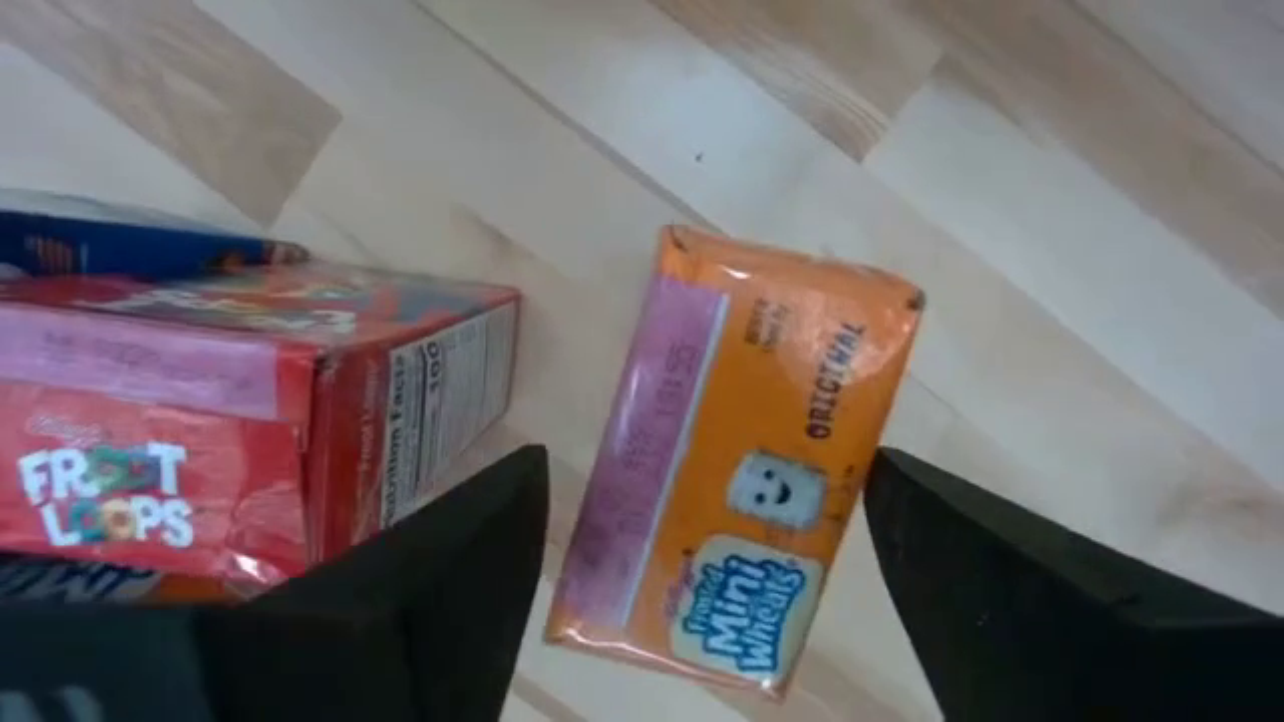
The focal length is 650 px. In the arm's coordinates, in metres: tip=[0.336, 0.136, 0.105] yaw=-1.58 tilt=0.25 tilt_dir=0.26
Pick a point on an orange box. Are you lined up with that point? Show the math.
Orange box: at (773, 337)
Where the gripper would land: (707, 474)
Error right in the picture ~ 0.009 m
Error up in the picture ~ 0.024 m
Picture right, in the arm's axes = (cos(yaw), sin(yaw)) = (cos(-1.58), sin(-1.58)) = (-0.009, -1.000)
Picture up, in the arm's axes = (-sin(yaw), cos(yaw)) = (1.000, -0.009)
Move = error right * picture right + error up * picture up = 0.009 * (-0.009, -1.000) + 0.024 * (1.000, -0.009) = (0.024, -0.009) m
Target = tip + move = (0.336, 0.136) + (0.024, -0.009) = (0.360, 0.127) m
Length of the move = sqrt(0.024**2 + (-0.009)**2) = 0.026 m
Lined up (within 0.02 m)? 0.026 >= 0.02, so no
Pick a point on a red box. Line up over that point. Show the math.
Red box: at (243, 408)
Where the gripper would land: (707, 474)
Error right in the picture ~ -0.073 m
Error up in the picture ~ 0.012 m
Picture right, in the arm's axes = (cos(yaw), sin(yaw)) = (cos(-1.58), sin(-1.58)) = (-0.009, -1.000)
Picture up, in the arm's axes = (-sin(yaw), cos(yaw)) = (1.000, -0.009)
Move = error right * picture right + error up * picture up = -0.073 * (-0.009, -1.000) + 0.012 * (1.000, -0.009) = (0.013, 0.073) m
Target = tip + move = (0.336, 0.136) + (0.013, 0.073) = (0.349, 0.209) m
Length of the move = sqrt(0.013**2 + 0.073**2) = 0.074 m
Lined up to begin with (within 0.02 m)? 0.074 >= 0.02, so no
